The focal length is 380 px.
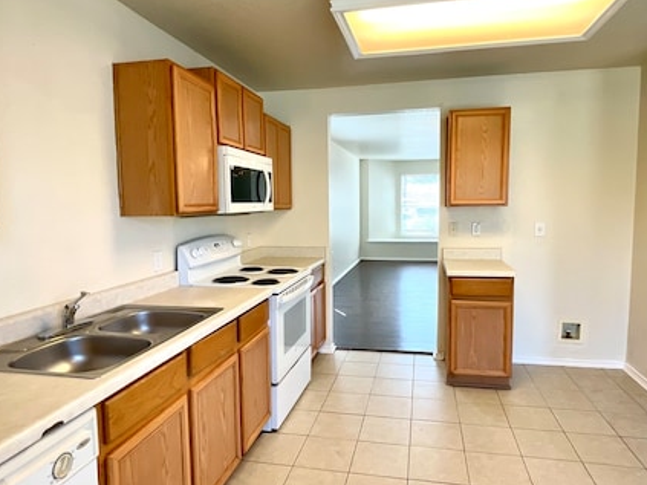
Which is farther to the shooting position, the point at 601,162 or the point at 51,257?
the point at 601,162

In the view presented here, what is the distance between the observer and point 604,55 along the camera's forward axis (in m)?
2.54

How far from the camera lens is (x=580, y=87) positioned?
2.87 meters

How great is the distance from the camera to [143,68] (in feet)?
6.46

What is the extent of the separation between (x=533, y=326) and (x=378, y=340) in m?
1.49

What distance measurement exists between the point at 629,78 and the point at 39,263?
3.96 m

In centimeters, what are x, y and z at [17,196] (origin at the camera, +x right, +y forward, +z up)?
(-119, 163, 19)

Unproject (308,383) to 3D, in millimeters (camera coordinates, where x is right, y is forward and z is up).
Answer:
(-94, 3034, -1080)

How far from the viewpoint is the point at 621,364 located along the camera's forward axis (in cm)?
302

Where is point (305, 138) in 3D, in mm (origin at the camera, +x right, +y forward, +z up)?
(-145, 3581, 977)

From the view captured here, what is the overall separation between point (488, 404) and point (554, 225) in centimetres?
156

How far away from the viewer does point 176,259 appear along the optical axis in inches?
99.6

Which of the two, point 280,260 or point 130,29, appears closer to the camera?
point 130,29

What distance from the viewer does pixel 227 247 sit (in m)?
2.93

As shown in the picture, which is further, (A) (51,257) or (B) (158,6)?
(B) (158,6)

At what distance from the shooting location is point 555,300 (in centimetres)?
311

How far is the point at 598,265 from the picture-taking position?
2.99m

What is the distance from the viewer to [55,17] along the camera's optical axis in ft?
5.73

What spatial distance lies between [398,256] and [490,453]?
7.19 meters

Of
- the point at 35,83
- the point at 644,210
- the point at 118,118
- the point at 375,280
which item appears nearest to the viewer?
the point at 35,83

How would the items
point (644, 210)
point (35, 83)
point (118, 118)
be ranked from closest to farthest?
point (35, 83) → point (118, 118) → point (644, 210)

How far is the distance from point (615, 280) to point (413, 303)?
106 inches

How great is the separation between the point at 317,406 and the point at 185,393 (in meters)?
1.32
